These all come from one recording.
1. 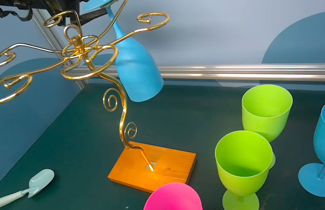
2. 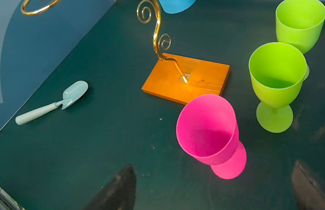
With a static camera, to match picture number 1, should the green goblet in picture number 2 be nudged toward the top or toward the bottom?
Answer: Toward the bottom.
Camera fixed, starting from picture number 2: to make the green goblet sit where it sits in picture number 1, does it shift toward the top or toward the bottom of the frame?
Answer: Toward the bottom.
